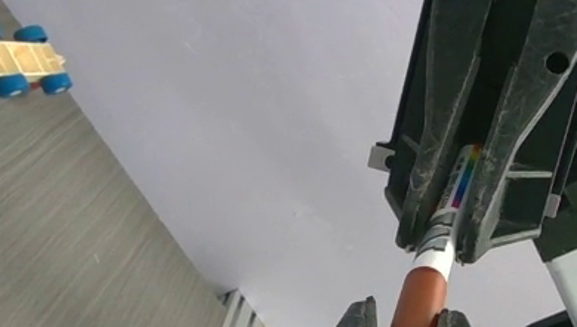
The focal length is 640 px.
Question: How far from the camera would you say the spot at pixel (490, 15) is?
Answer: 23.3 cm

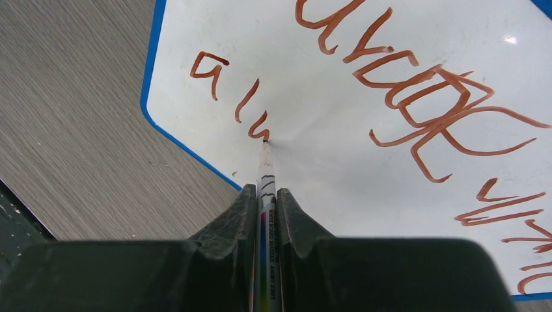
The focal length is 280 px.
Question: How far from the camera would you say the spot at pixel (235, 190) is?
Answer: 26.9 cm

